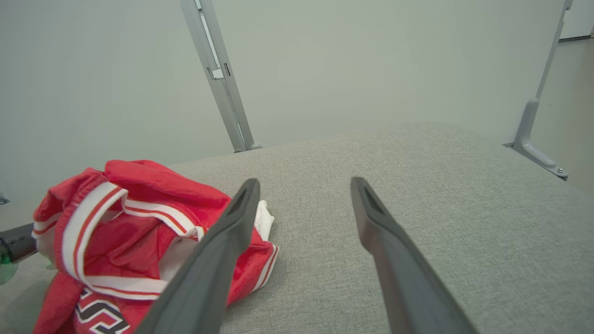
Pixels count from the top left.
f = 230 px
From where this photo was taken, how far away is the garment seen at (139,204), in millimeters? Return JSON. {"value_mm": 196}
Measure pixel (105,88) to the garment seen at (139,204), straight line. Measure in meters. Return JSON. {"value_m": 0.678}
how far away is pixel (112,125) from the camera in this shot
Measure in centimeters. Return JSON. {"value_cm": 71.2}
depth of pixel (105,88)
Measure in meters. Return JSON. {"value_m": 0.652}
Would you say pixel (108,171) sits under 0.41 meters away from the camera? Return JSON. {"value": true}
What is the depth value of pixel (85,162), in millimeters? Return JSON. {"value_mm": 769}
